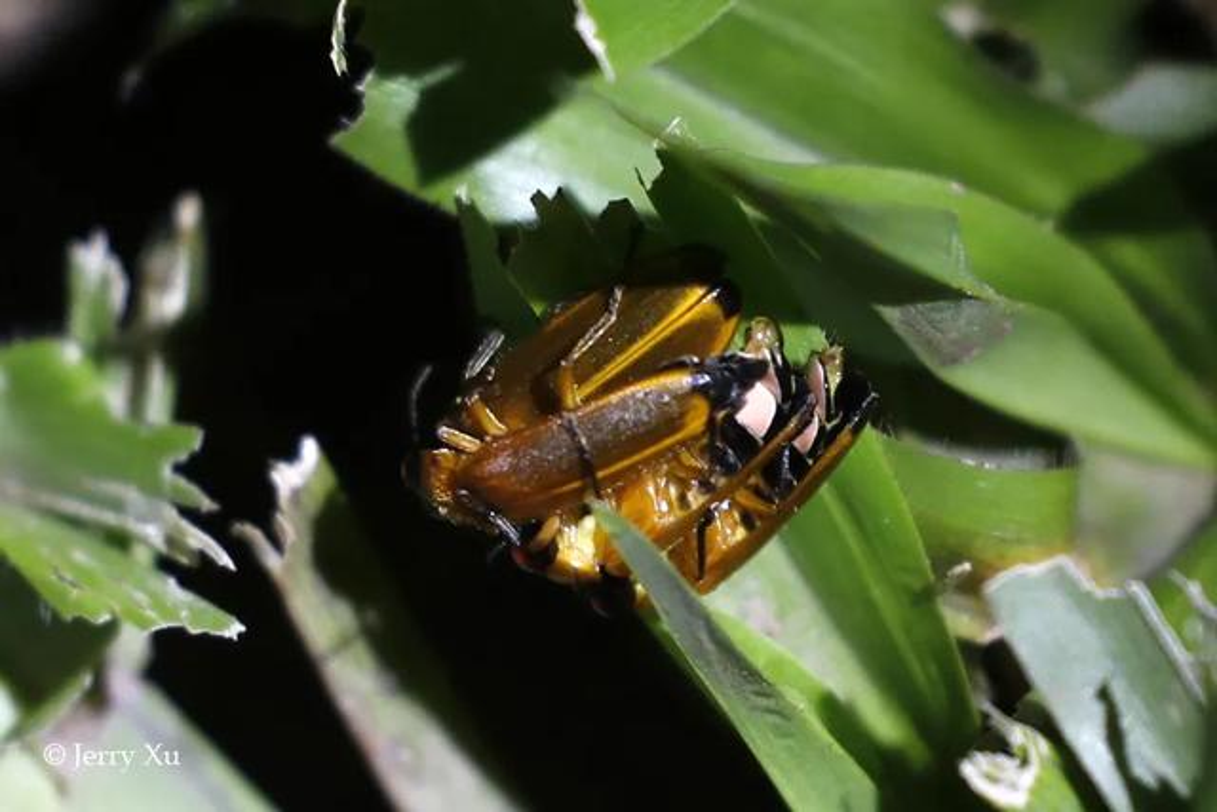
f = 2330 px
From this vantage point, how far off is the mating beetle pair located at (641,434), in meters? 0.060 m.
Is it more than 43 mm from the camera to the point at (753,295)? Yes.
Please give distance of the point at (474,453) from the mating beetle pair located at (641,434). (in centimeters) 0.5 cm.
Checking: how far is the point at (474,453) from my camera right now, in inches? 2.4 in.
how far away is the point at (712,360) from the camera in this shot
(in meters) 0.060 m.
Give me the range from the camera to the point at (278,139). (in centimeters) 8.3 cm.
